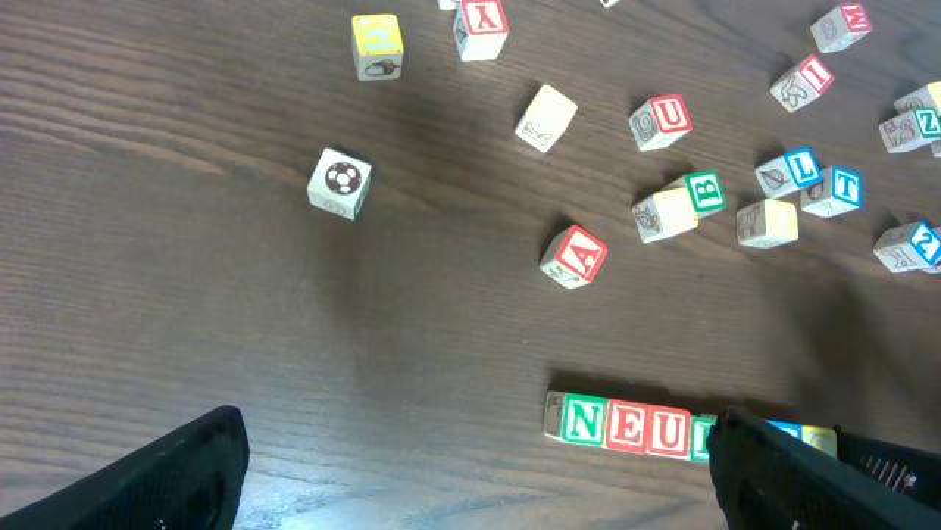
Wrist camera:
### After turning this image a quarter turn clockwise, is the J-marked block at (540, 127) above or below the wooden cube at (766, 220)?
above

### To centre the wooden cube at (766, 220) in a zoomed-in view, which direction should the view window pan, right or left?
right

